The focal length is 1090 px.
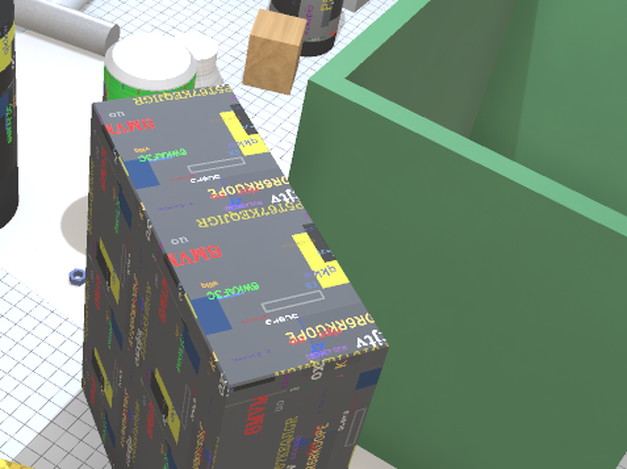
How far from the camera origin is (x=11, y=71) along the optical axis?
625mm

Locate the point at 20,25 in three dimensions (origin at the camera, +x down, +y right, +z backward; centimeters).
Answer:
(-16.2, -22.8, -84.1)

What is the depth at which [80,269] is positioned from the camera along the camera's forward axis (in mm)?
672

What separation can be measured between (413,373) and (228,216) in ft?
0.559

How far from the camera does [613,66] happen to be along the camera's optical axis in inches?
28.67

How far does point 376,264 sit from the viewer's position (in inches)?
20.92

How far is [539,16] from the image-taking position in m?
0.736

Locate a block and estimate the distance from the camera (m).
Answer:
[274, 51], 0.819 m

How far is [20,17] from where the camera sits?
83.3 centimetres

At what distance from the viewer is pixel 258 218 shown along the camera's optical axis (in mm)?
440

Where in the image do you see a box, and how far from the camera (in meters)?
(216, 326), 0.395 meters

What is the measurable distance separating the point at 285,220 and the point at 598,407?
0.181 m

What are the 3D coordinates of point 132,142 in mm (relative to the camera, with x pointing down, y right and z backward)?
(-39, -77, -460)

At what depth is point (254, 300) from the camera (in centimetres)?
40.8

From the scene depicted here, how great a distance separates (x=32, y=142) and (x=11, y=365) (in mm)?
197
